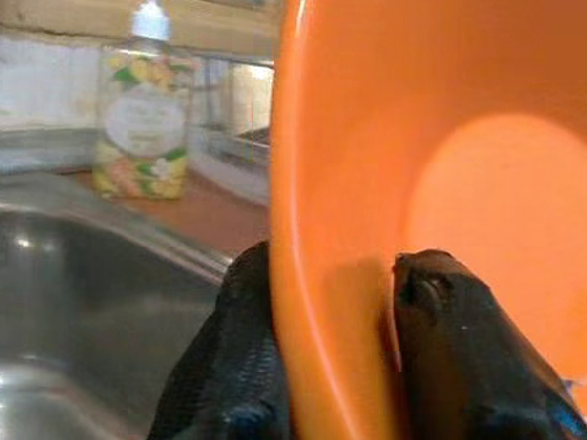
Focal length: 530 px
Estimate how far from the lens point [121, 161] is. About 0.429 m.
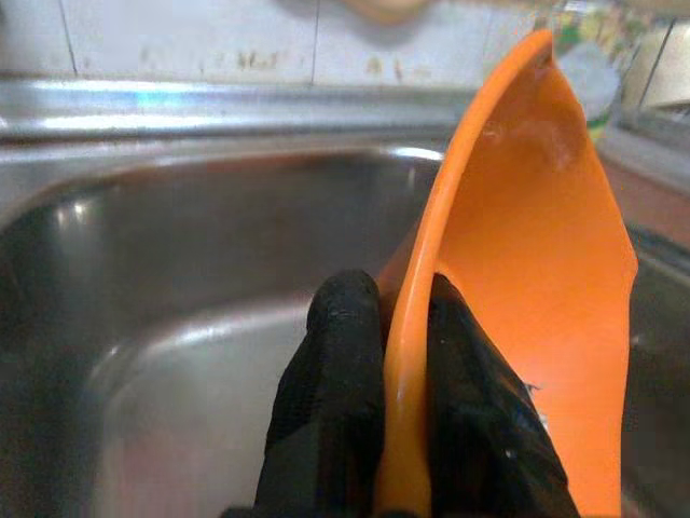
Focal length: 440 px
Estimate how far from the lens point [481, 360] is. About 0.063 m.
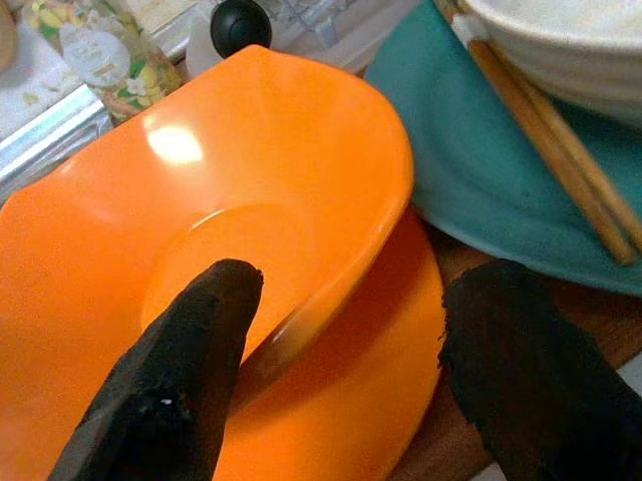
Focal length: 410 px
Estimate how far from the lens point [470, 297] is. About 0.086 m.
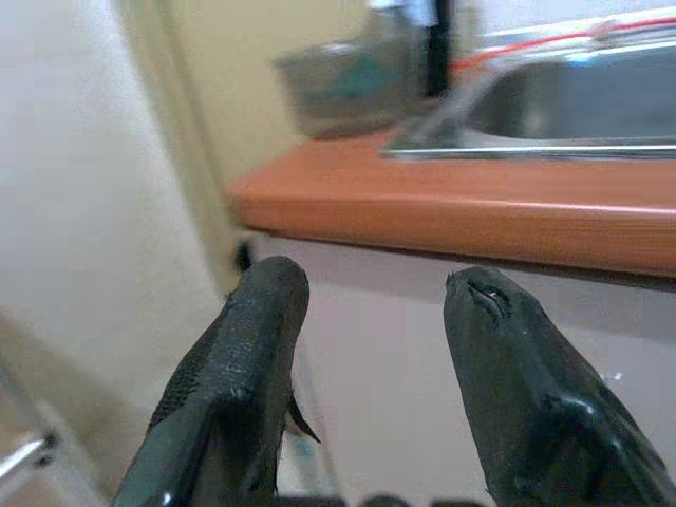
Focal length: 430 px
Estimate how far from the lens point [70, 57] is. About 0.963 m.
